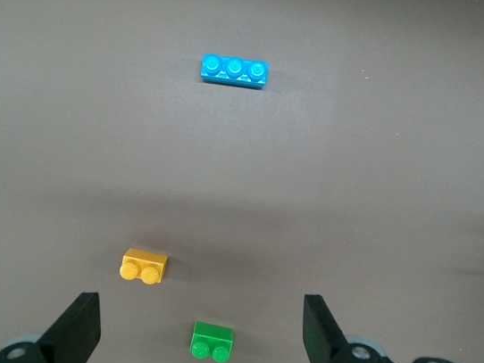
<question>Compute the left/right, up/down and forward/back components of the move to the blue brick @ column 233, row 70, in the hand frame. A rough figure will do.</question>
<answer>1 inch right; 7 inches up; 13 inches forward</answer>
<question>How far past the fingertips, in the pointing direction, is the orange-yellow brick @ column 144, row 267? A rough figure will do.</question>
<answer>14 inches</answer>
<question>From fingertips to the green brick @ column 212, row 342, what's the distance? A rough figure will do.</question>
<answer>16 inches</answer>
<question>Is the orange-yellow brick @ column 144, row 267 on the gripper's right or left side?</question>
<answer>Left</answer>
